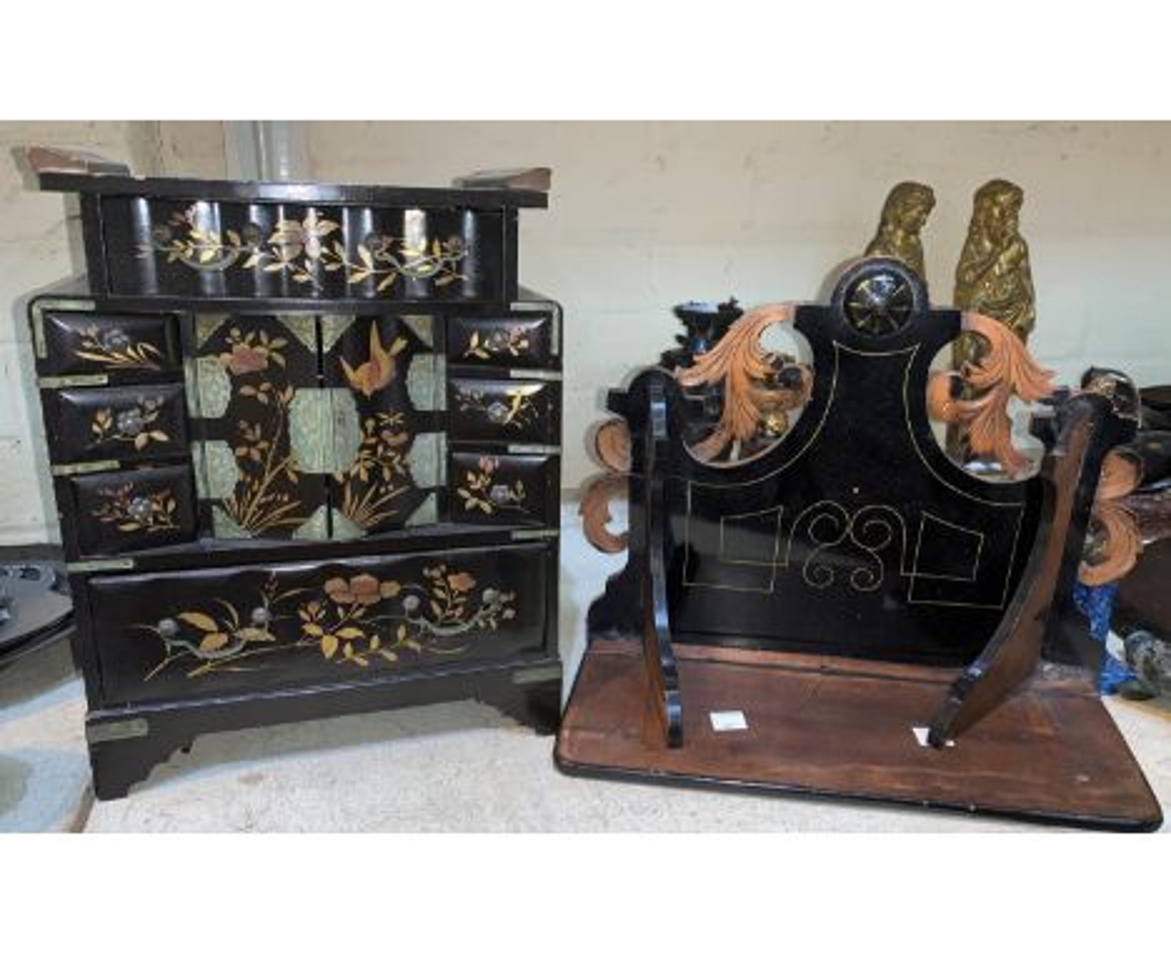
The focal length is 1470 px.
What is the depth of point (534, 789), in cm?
98.5
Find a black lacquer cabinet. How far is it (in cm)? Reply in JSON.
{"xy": [301, 456], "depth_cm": 94.0}
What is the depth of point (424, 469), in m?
0.98
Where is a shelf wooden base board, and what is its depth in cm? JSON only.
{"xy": [856, 737], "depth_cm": 101.6}
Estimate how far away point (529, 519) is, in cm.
99.3
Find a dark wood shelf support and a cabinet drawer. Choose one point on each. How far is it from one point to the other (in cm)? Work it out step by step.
Dark wood shelf support: pixel (659, 576), depth ≈ 103.3 cm
Cabinet drawer: pixel (314, 621), depth ≈ 97.1 cm
Gap across the image ≈ 23.3 cm
Depth gap = 103.3 − 97.1 = 6.2 cm
Total distance = √(gap across the image² + depth gap²) = √(23.3² + 6.2²) = 24.1 cm
